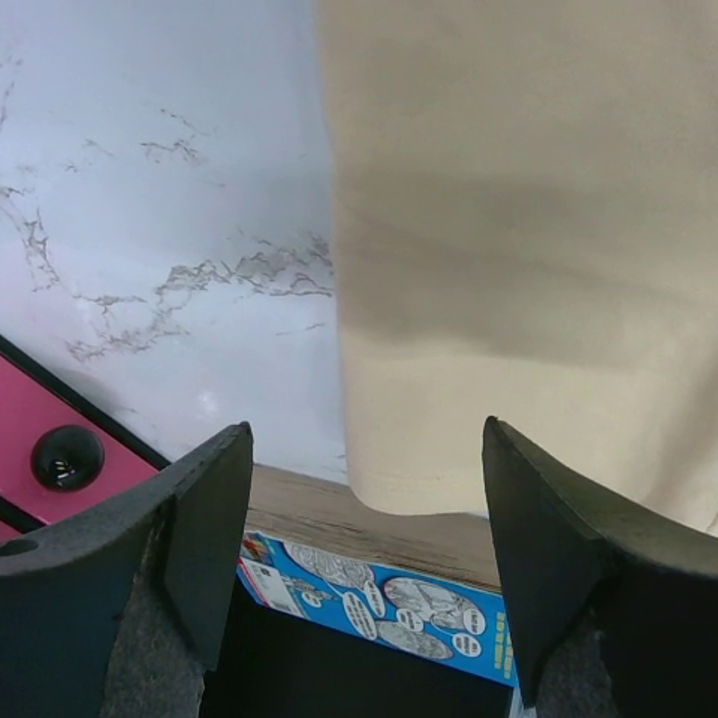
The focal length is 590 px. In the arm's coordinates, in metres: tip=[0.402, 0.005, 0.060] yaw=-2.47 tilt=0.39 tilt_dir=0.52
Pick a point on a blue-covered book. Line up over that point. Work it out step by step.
Blue-covered book: at (428, 617)
Where the gripper would land: (416, 334)
Error right in the picture ≈ 0.022 m
Error up in the picture ≈ -0.164 m
Picture right, in the arm's axes = (cos(yaw), sin(yaw)) = (cos(-2.47), sin(-2.47)) = (-0.783, -0.622)
Picture up, in the arm's axes = (-sin(yaw), cos(yaw)) = (0.622, -0.783)
Move = error right × picture right + error up × picture up = 0.022 × (-0.783, -0.622) + (-0.164) × (0.622, -0.783) = (-0.119, 0.115) m
New position = tip + move = (0.402, 0.005) + (-0.119, 0.115) = (0.283, 0.120) m
Distance to move = √((-0.119)² + 0.115²) = 0.165 m
Lined up already (within 0.02 m)? 0.165 ≥ 0.02, so no
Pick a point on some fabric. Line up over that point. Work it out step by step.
Fabric: at (588, 208)
Where the gripper would land: (416, 334)
Error right in the picture ≈ 0.037 m
Error up in the picture ≈ 0.048 m
Picture right, in the arm's axes = (cos(yaw), sin(yaw)) = (cos(-2.47), sin(-2.47)) = (-0.783, -0.622)
Picture up, in the arm's axes = (-sin(yaw), cos(yaw)) = (0.622, -0.783)
Move = error right × picture right + error up × picture up = 0.037 × (-0.783, -0.622) + 0.048 × (0.622, -0.783) = (0.001, -0.061) m
New position = tip + move = (0.402, 0.005) + (0.001, -0.061) = (0.403, -0.056) m
Distance to move = √(0.001² + (-0.061)²) = 0.061 m
Lined up already (within 0.02 m)? 0.061 ≥ 0.02, so no
